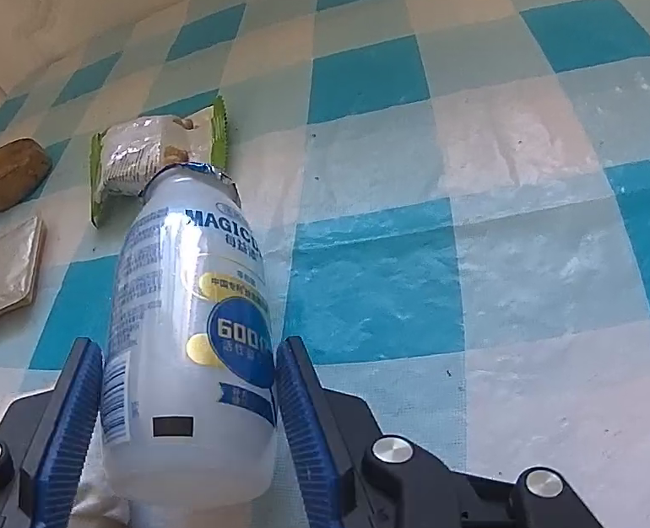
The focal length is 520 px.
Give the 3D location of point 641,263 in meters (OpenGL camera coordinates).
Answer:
(0.096, -0.002, -0.134)

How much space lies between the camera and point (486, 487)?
8.4cm

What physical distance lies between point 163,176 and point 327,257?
0.060 metres

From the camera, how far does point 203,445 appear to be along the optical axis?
0.098 meters

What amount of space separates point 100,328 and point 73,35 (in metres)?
0.358

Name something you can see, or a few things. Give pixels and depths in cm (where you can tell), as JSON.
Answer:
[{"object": "smaller green snack packet", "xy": [159, 158]}, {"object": "flat white tray", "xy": [2, 276], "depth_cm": 21.6}, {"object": "white plastic bottle", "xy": [192, 331], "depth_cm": 11.0}]

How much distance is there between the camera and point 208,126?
0.236 metres

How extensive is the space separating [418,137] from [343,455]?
0.464 feet

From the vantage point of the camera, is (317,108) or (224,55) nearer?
(317,108)

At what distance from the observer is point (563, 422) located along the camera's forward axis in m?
0.118

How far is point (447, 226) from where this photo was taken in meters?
0.167

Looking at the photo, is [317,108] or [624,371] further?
[317,108]

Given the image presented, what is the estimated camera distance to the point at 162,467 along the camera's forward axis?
0.096m

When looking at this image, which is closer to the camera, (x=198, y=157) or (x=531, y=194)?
(x=531, y=194)

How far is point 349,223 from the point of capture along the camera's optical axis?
181 millimetres

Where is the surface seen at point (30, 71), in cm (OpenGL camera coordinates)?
(-29.1, 19.7, -43.9)

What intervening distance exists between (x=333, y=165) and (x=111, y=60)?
0.267 metres

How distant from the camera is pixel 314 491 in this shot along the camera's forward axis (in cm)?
8.5
